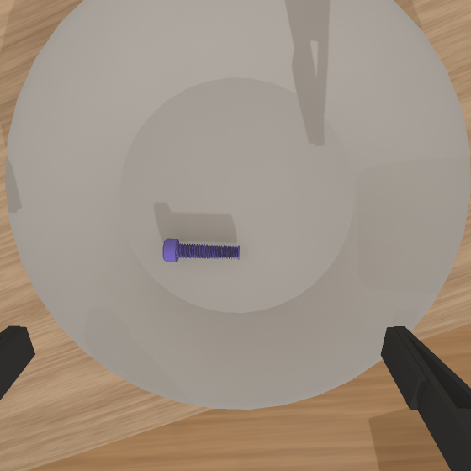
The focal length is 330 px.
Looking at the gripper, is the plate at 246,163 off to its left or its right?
The plate? right.
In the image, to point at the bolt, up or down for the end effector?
Up, in its own frame.
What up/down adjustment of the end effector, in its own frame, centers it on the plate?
Roughly 4.5 cm up.
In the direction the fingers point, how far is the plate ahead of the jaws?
4.8 cm forward.
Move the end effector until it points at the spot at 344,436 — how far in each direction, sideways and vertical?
You'd go 6.1 cm right and 8.2 cm down.
